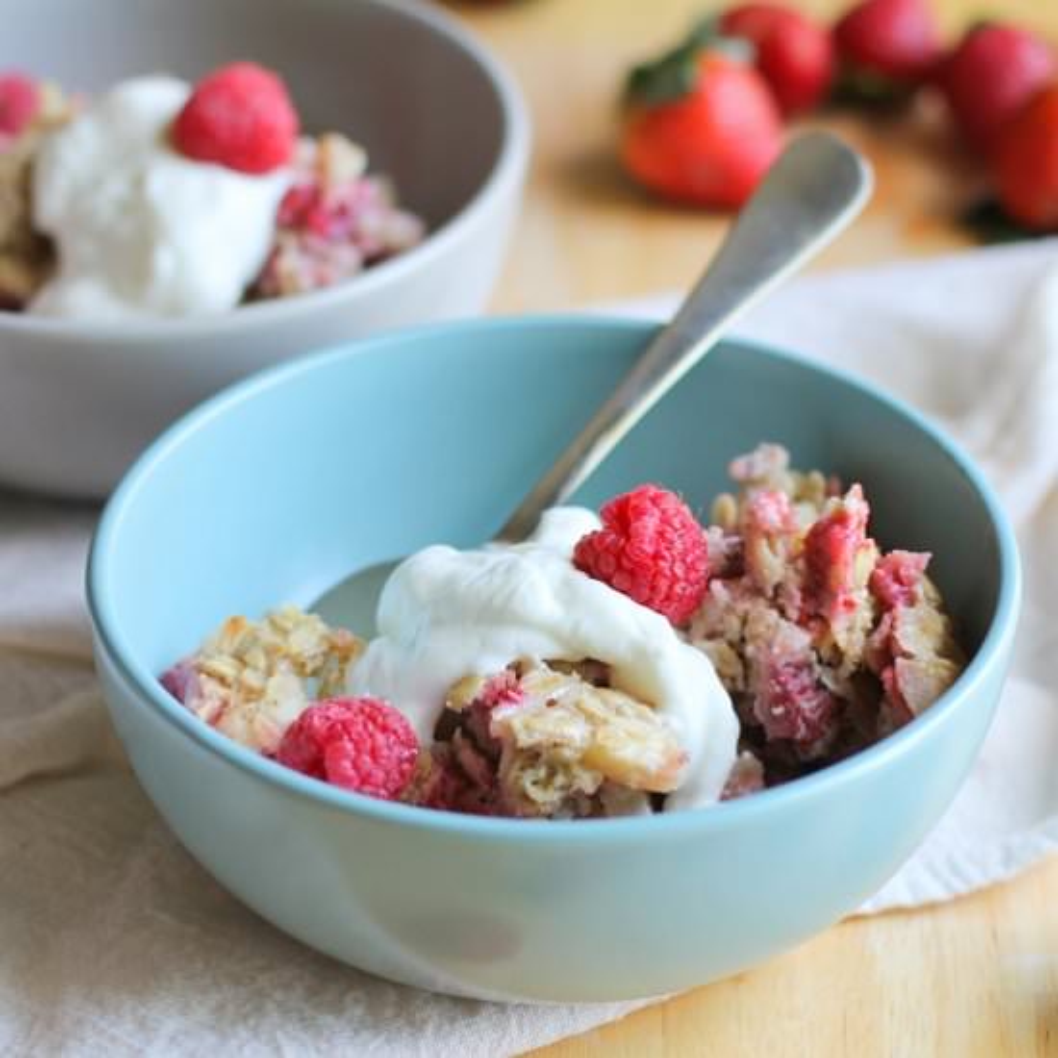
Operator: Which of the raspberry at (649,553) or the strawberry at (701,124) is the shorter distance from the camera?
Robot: the raspberry
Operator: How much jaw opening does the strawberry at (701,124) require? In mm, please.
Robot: around 37 mm
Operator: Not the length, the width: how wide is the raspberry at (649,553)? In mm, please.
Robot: around 21 mm
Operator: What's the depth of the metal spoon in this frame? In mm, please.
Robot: around 542 mm
